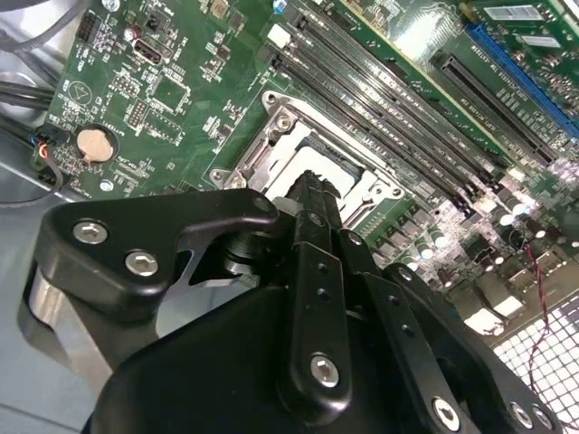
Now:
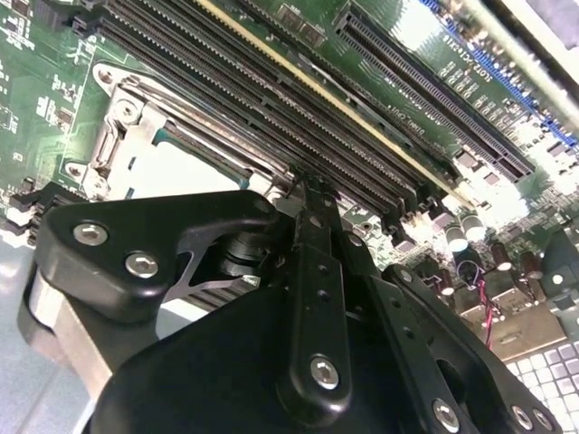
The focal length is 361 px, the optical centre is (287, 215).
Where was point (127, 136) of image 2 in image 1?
[277, 144]
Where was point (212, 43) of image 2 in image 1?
[354, 75]
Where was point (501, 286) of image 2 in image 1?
[538, 251]
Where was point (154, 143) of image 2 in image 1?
[296, 148]
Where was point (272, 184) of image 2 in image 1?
[378, 178]
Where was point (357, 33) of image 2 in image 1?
[454, 68]
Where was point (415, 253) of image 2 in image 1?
[471, 233]
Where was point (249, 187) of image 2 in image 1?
[360, 181]
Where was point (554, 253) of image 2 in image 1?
[569, 226]
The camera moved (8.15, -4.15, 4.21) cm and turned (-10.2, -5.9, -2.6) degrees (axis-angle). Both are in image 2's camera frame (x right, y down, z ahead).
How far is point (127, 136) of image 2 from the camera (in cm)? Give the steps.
Match in image 1: (277, 144)
Lens distortion: small
Corrected for the turn = (277, 144) rotated by (10.2, 5.9, 2.6) degrees = (320, 74)
Shift in x = 320 − 127 = 193 px
Pixels from centre = 320 − 287 = 33 px
Depth = (focal length × move right − pixels from centre × move ahead) / shift = (361 × 8.15 − 33 × 4.21) / 193 = (2942.15 − 138.93) / 193 = 2803.22 / 193 = 14.5 cm
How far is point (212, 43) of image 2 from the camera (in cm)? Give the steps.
Match in image 1: (354, 75)
Lens distortion: small
Corrected for the turn = (354, 75) rotated by (10.2, 5.9, 2.6) degrees = (410, -6)
Shift in x = 410 − 212 = 198 px
Pixels from centre = 410 − 287 = 123 px
Depth = (focal length × move right − pixels from centre × move ahead) / shift = (361 × 8.15 − 123 × 4.21) / 198 = (2942.15 − 517.83) / 198 = 2424.32 / 198 = 12.2 cm
